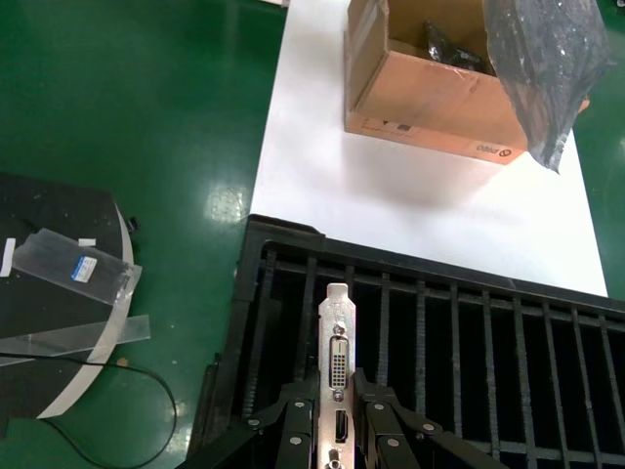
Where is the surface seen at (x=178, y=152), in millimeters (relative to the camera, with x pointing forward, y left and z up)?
(1298, 463, 286)

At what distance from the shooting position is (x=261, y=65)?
154.4 cm

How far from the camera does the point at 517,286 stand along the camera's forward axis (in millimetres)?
415

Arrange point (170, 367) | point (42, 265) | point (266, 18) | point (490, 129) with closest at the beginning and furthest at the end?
1. point (490, 129)
2. point (42, 265)
3. point (170, 367)
4. point (266, 18)

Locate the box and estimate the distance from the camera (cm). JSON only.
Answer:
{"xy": [430, 93], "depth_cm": 52.3}

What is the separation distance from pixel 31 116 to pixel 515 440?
150.7 centimetres

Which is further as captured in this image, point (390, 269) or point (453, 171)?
point (453, 171)

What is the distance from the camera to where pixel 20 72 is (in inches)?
49.66

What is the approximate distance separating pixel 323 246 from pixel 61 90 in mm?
1342

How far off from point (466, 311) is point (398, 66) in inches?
12.21

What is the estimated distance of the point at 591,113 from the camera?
2045 millimetres

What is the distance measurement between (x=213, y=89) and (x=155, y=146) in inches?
13.00

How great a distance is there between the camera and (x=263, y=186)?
0.542 m

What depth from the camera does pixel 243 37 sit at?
5.177 ft

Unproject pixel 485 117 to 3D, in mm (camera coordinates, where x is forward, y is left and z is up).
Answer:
(564, -254, 177)

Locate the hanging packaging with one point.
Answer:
(546,58)

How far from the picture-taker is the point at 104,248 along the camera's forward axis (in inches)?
34.80

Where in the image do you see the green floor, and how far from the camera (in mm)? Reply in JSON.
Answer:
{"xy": [137, 99], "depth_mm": 1336}

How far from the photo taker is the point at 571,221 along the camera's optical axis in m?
0.670

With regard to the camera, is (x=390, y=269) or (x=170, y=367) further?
(x=170, y=367)
